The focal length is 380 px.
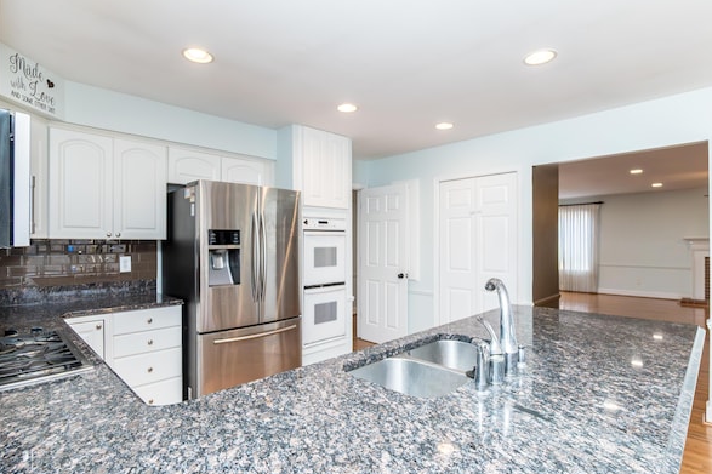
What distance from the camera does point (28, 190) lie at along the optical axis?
2.89ft

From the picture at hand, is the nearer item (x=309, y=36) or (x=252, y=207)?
(x=309, y=36)

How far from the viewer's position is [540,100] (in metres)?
2.89

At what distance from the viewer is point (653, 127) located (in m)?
2.94

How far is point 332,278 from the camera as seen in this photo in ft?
12.0

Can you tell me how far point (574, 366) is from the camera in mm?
1304

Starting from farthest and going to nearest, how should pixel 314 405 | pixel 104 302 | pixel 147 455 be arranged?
1. pixel 104 302
2. pixel 314 405
3. pixel 147 455

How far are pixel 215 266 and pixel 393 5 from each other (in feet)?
6.52

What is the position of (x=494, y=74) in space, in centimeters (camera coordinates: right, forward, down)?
(86, 244, -101)

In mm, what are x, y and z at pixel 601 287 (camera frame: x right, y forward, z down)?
(5735, 9122, 1201)

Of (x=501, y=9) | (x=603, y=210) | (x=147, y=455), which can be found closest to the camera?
(x=147, y=455)

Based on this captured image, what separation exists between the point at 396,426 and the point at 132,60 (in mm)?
2400

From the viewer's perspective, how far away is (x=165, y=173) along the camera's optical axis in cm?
289

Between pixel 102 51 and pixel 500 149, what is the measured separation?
328 centimetres

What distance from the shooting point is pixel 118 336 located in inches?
93.4

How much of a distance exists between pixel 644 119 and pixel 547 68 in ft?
3.92

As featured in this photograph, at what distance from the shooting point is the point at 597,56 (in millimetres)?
2214

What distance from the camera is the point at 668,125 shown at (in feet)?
9.43

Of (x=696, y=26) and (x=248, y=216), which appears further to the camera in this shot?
(x=248, y=216)

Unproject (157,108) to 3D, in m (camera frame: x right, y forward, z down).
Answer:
(-1.50, 2.86, -0.97)

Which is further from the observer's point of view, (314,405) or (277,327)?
(277,327)

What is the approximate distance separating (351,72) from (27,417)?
86.8 inches

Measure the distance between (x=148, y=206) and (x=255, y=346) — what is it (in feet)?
4.26
